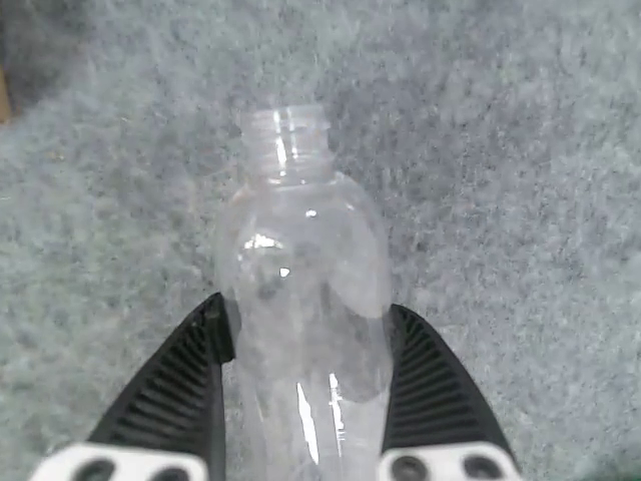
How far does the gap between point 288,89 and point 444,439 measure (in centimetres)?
13.1

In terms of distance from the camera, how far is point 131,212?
16.7 centimetres

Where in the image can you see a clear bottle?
(301, 252)

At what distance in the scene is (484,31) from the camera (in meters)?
0.178

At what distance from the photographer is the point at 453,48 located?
17.7cm

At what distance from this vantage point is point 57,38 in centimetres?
15.5

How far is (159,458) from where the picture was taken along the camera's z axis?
74 mm

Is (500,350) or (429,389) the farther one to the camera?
(500,350)

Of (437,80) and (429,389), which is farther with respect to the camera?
(437,80)

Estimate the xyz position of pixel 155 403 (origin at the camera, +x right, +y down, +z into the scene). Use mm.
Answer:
(-31, 32, 89)

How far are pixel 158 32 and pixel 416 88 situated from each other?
0.097 m

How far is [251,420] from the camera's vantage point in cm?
16.9

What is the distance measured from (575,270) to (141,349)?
0.186m

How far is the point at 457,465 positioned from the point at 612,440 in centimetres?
20.1

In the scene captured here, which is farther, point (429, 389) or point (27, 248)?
point (27, 248)

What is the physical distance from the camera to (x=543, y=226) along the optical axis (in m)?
0.197

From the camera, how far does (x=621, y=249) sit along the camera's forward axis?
0.672 ft

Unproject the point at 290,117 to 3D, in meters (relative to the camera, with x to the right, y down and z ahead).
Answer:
(-0.010, -0.044, 0.167)
